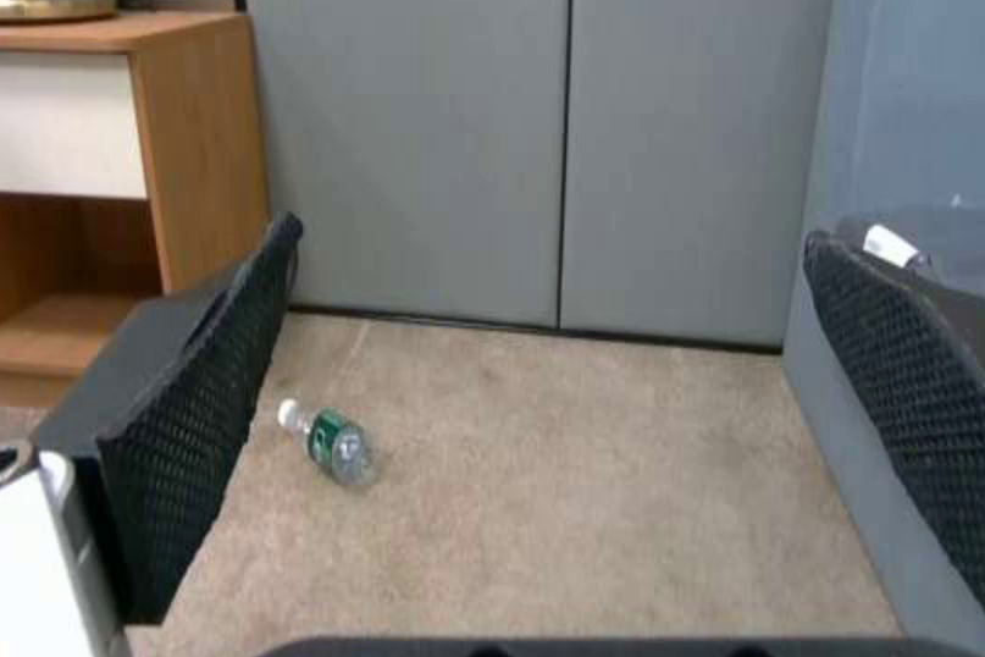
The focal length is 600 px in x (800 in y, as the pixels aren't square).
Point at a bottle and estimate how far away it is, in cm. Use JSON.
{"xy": [331, 442], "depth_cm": 75.1}
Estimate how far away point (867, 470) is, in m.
0.686
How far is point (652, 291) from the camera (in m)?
1.036
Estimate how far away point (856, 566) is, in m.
0.670
